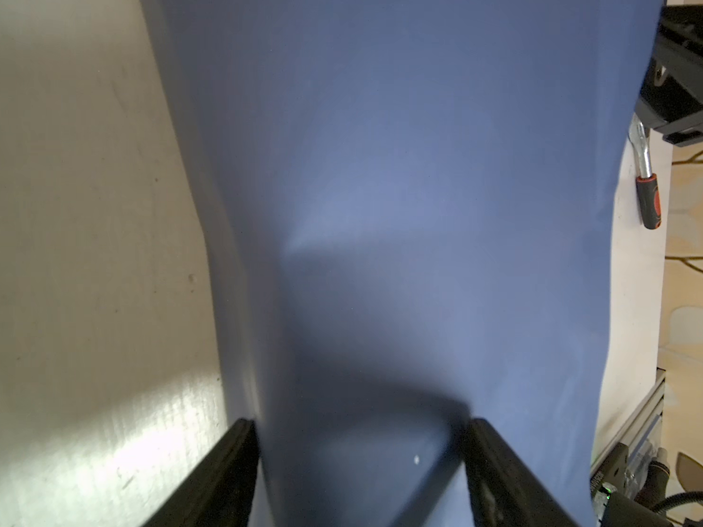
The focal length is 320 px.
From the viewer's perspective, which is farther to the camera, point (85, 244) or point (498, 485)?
point (85, 244)

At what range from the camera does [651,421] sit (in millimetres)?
496

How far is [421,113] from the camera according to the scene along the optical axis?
0.228ft

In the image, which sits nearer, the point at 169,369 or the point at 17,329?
the point at 17,329

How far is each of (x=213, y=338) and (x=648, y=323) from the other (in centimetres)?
57.9

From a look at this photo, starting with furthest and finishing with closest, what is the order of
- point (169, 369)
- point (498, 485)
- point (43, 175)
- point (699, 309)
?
point (699, 309)
point (169, 369)
point (43, 175)
point (498, 485)

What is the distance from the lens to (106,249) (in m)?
0.103

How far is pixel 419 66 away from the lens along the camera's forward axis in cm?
6.8

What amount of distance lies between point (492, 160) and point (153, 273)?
11.2cm

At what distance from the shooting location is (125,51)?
100 mm

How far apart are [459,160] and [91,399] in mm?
130

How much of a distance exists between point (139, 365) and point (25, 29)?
9.7 cm

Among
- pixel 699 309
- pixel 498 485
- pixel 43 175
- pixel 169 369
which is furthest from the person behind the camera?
pixel 699 309

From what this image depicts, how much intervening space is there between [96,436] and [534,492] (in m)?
0.128

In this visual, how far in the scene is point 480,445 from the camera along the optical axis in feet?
0.257

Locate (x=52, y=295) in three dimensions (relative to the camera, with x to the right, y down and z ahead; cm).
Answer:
(-8.9, 0.9, 9.8)

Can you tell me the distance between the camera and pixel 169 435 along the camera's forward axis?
4.69 inches

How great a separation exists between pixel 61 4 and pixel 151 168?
45 mm

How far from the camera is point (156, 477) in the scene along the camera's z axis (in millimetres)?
118

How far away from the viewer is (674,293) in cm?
50.6

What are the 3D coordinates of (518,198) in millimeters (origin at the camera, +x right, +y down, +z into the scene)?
(46, -17, 85)

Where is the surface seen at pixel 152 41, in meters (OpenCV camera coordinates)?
(-0.063, -0.066, 0.101)

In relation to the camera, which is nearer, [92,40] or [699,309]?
[92,40]
